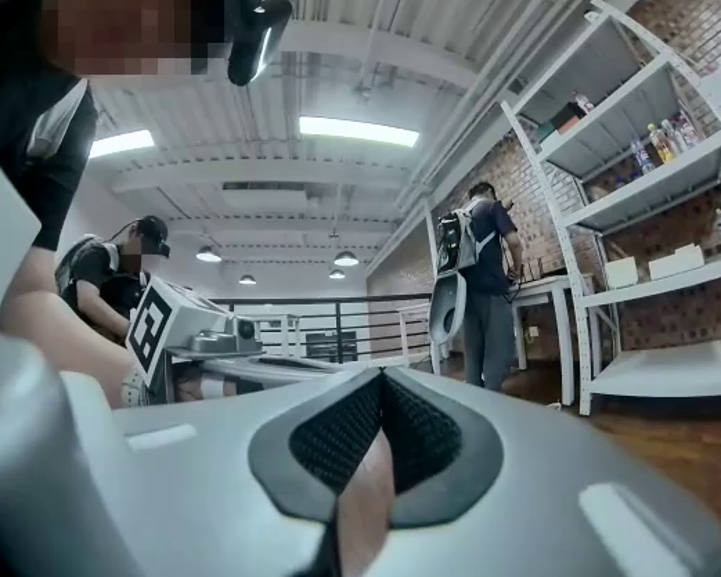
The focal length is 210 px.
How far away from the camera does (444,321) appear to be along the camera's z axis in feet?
3.964

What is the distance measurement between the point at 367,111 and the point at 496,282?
2.233 meters

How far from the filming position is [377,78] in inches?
57.18

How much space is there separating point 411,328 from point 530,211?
2.197m

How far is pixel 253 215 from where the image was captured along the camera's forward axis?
3.906m

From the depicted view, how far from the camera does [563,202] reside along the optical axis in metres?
1.066

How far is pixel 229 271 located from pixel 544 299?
5.719 meters

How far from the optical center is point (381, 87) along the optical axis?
156.1cm

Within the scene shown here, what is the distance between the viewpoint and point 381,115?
6.290ft

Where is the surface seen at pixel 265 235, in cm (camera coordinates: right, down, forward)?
(-217.2, -115.0, 450.9)

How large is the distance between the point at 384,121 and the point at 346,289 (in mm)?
3666

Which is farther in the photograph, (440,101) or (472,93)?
(440,101)

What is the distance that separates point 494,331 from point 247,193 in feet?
11.461

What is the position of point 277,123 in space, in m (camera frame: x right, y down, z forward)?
(-1.056, -1.925, 2.035)

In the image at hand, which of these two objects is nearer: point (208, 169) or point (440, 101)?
point (440, 101)

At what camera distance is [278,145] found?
7.746 ft

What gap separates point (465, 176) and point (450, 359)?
92.06 inches

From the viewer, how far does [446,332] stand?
1.144 m

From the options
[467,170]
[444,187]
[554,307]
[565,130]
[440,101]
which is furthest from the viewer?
[444,187]

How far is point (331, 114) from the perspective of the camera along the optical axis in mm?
1914

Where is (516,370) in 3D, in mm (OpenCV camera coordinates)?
(1344, 753, 1486)

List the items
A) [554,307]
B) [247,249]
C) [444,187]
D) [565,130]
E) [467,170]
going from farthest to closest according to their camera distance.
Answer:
1. [247,249]
2. [444,187]
3. [467,170]
4. [554,307]
5. [565,130]

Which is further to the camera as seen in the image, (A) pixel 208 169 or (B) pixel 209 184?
(B) pixel 209 184
